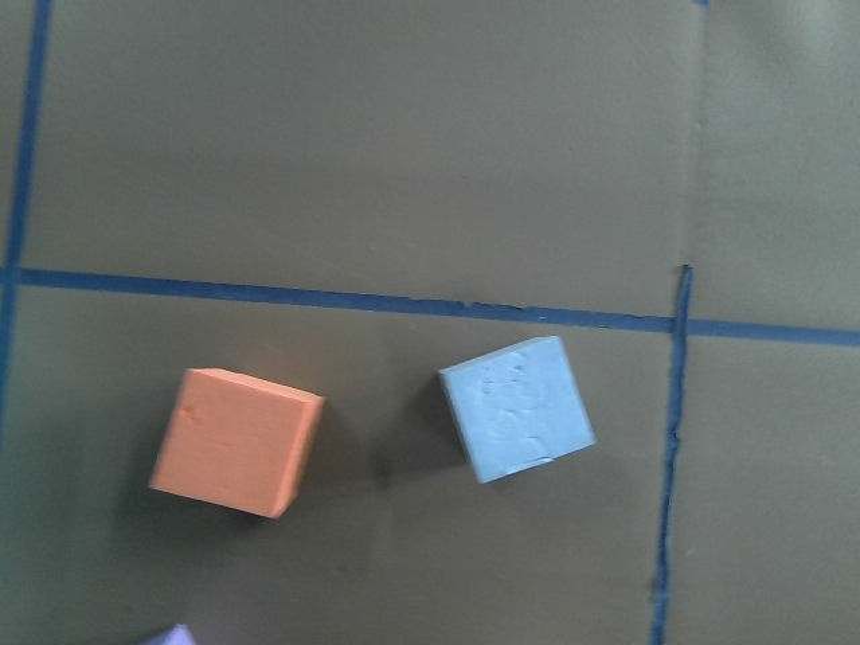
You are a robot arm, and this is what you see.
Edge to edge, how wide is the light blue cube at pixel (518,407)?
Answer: 6.3 centimeters
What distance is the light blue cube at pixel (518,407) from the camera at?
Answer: 31.9 centimeters
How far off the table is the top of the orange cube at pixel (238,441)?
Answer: 5.8 centimeters
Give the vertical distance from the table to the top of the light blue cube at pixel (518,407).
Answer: 6.0 centimeters
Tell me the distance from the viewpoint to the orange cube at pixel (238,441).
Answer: 30.8 centimeters
